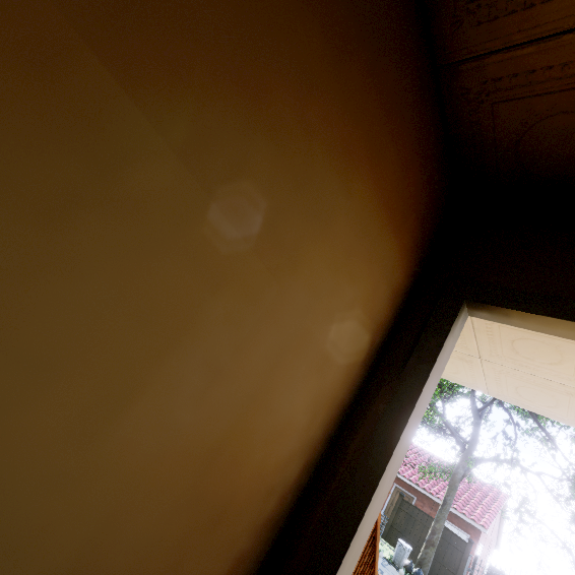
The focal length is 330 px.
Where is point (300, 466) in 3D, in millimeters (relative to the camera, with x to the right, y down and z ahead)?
(58, 761, 1387)

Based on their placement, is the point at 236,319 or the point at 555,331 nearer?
the point at 236,319

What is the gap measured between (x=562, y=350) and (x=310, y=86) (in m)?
2.93

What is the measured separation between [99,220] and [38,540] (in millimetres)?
729

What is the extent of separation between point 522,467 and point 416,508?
616 cm

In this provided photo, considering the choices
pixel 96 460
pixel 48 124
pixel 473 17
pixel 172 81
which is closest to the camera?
pixel 48 124

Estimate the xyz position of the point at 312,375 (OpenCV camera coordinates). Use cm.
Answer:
(11, 36, 133)

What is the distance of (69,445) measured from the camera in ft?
2.50

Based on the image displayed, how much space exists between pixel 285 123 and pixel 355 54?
434 millimetres

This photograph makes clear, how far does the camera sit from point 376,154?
1.34 metres

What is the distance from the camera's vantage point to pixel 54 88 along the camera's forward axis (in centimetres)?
63

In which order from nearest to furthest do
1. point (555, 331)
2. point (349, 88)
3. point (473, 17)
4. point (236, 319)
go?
point (236, 319)
point (349, 88)
point (473, 17)
point (555, 331)

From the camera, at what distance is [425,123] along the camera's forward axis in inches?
61.4

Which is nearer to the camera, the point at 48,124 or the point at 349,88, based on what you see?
the point at 48,124

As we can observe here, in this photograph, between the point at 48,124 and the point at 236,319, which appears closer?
the point at 48,124

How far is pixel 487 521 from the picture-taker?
20.3m

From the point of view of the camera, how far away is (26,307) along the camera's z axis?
0.66 meters

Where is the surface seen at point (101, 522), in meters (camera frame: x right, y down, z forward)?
(-0.47, 0.59, 0.85)

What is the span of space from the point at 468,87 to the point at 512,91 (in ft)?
0.62

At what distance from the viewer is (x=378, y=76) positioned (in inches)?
49.4

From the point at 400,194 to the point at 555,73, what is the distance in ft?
2.46

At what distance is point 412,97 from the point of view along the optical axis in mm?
1445

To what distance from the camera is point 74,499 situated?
79 centimetres
